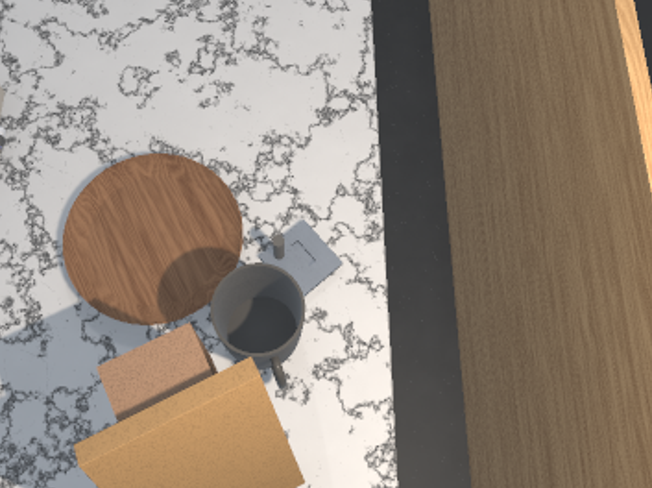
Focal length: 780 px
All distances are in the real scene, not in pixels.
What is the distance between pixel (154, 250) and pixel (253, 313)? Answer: approximately 0.148 meters
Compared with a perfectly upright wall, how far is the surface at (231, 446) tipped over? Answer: approximately 24 degrees
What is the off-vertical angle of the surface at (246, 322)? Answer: approximately 90 degrees
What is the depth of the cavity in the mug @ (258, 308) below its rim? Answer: approximately 0.124 meters
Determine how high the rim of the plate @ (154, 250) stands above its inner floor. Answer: approximately 0.013 meters
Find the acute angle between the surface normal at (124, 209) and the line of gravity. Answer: approximately 0 degrees
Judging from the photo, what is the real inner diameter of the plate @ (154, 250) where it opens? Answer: approximately 0.217 meters
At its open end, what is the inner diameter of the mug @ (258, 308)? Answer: approximately 0.093 meters
